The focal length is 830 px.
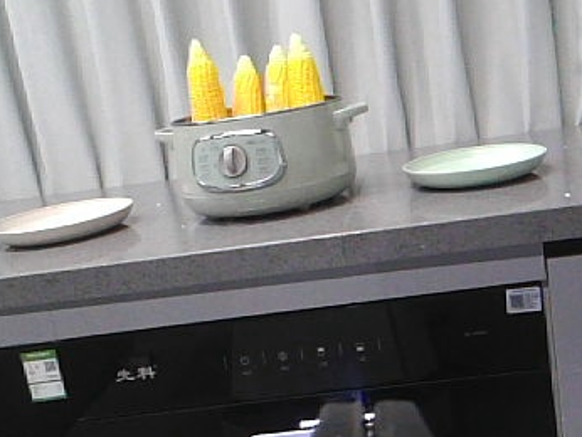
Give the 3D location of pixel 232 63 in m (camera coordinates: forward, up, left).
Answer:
(1.563, 0.285, 0.105)

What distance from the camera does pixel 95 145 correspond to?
168.1 centimetres

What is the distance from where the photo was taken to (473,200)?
3.298ft

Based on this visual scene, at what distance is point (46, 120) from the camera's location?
1.655 m

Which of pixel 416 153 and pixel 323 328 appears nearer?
pixel 323 328

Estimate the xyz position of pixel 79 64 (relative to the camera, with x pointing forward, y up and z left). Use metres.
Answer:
(1.648, 0.291, 0.397)

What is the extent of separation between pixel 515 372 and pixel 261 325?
1.023 ft

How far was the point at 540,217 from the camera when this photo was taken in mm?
914

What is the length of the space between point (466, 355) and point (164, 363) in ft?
1.217

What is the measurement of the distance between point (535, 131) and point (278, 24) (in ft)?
1.679

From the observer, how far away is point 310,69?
1.184 meters

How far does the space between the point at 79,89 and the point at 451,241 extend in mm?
966

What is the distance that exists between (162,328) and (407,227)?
12.83 inches

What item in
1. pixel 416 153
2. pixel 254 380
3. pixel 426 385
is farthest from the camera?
pixel 416 153

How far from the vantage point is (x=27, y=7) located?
1.613 metres

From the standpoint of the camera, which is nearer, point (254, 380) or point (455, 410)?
point (455, 410)

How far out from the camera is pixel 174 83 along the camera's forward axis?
1.592m

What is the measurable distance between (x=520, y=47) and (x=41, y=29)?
0.885 metres

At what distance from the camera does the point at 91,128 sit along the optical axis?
1.676 meters

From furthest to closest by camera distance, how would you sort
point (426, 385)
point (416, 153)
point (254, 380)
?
point (416, 153), point (254, 380), point (426, 385)

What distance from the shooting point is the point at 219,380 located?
1.031 metres

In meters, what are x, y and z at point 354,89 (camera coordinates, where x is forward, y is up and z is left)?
(1.567, 0.241, -0.119)
